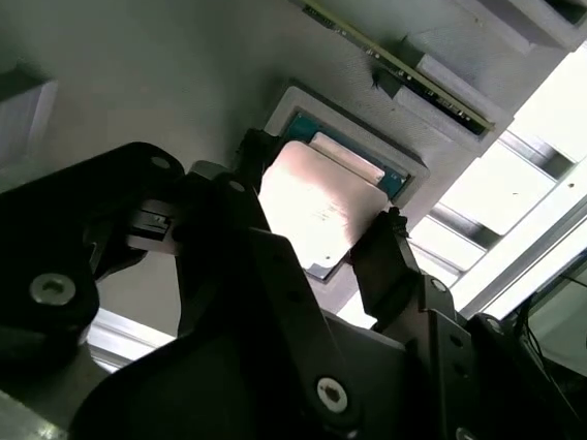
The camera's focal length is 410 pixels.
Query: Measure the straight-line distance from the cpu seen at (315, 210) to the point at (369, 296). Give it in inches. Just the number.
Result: 1.4
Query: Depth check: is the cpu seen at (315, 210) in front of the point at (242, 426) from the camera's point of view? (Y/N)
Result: N
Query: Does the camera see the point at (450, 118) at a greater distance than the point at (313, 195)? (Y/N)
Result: N
